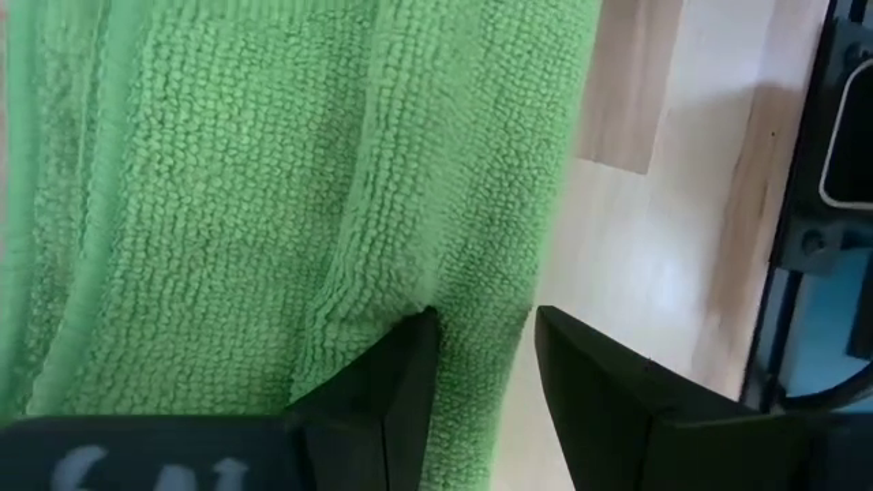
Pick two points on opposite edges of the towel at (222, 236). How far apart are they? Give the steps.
Physical size ≈ 11.0 cm
Edges: (12, 230), (541, 246)
Size in the image = √((541 − 12)² + (246 − 230)²) = 529 px
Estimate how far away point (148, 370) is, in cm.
9.0
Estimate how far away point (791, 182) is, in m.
0.134
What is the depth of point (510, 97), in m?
0.104
